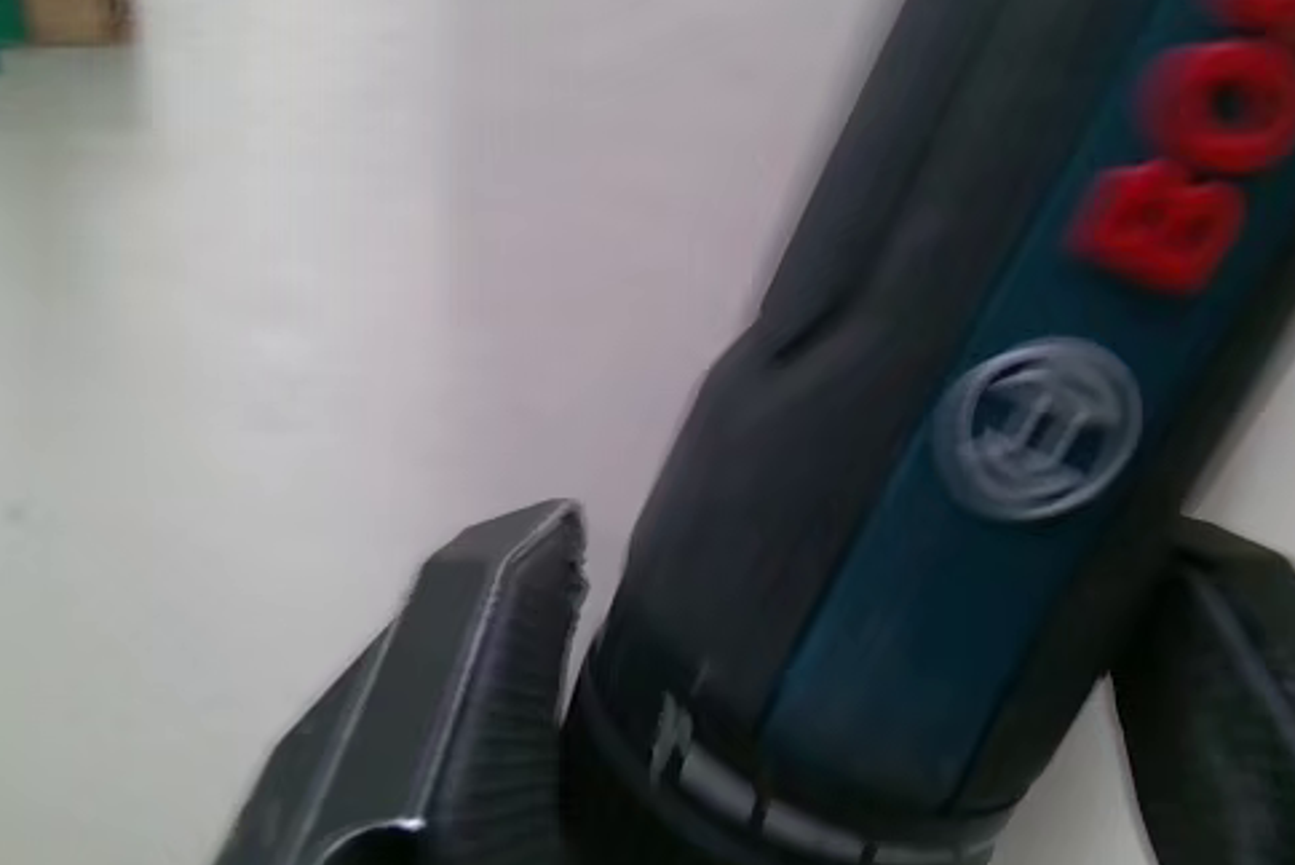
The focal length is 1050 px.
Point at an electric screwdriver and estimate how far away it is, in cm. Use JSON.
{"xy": [1175, 20], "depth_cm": 6.3}
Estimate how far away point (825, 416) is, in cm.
7.0
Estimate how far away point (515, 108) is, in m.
0.09
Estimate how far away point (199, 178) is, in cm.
9.7
